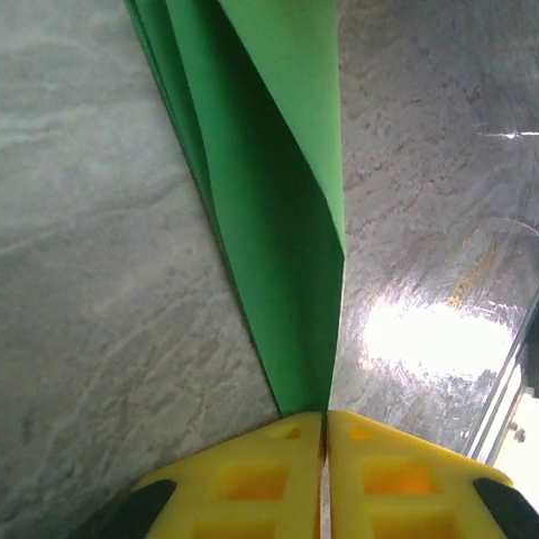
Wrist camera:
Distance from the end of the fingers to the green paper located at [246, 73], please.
0.071 metres
